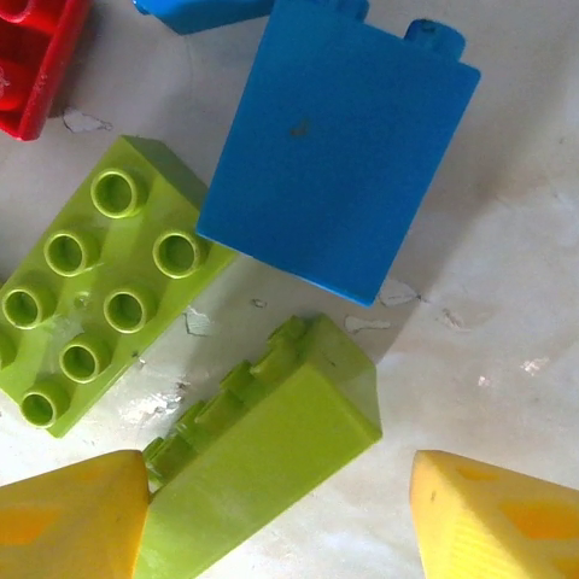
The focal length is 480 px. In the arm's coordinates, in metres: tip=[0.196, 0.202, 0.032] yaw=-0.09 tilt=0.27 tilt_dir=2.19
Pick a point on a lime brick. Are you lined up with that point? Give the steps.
Lime brick: pixel (252, 465)
Going straight down, the gripper lands at: (280, 473)
Offset right in the picture ≈ -0.004 m
Offset up in the picture ≈ 0.007 m
Picture right, in the arm's axes = (cos(yaw), sin(yaw)) = (cos(-0.09), sin(-0.09)) = (0.996, -0.090)
Picture up, in the arm's axes = (-sin(yaw), cos(yaw)) = (0.090, 0.996)
Move = offset right × picture right + offset up × picture up = -0.004 × (0.996, -0.090) + 0.007 × (0.090, 0.996) = (-0.003, 0.007) m
Goal = tip + move = (0.196, 0.202) + (-0.003, 0.007) = (0.193, 0.209) m
Distance to move = √((-0.003)² + 0.007²) = 0.008 m
Lined up (within 0.02 m)? 0.008 < 0.02, so yes
